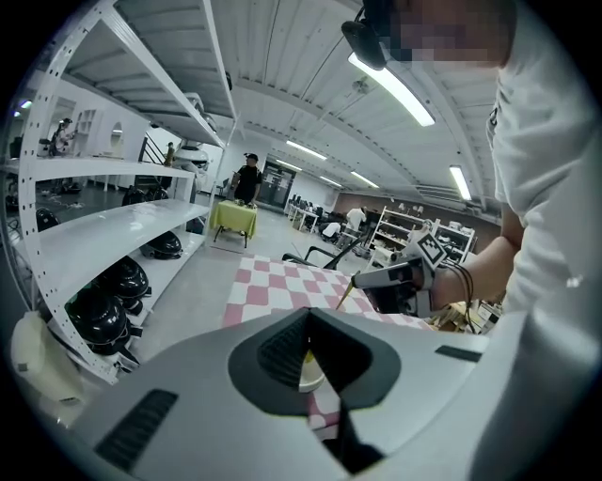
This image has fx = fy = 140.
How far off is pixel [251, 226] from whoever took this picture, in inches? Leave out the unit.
88.6
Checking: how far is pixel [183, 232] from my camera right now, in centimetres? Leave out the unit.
171.7
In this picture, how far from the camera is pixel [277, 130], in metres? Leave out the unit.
3.526
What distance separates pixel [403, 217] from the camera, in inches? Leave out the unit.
162.6
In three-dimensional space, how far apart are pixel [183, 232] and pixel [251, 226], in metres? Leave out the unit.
1.046
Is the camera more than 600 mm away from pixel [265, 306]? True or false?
false
